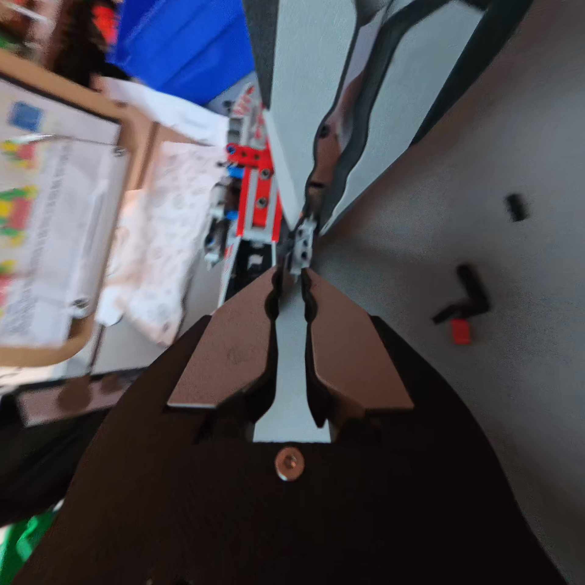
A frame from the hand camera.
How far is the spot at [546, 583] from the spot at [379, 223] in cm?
18.4

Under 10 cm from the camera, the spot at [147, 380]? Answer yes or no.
yes

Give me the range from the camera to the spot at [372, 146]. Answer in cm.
10.6

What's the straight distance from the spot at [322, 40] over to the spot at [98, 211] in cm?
31.4

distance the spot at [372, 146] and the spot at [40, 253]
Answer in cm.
35.4

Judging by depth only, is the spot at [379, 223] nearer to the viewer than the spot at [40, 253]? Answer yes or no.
yes

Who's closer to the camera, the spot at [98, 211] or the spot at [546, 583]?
spot at [546, 583]

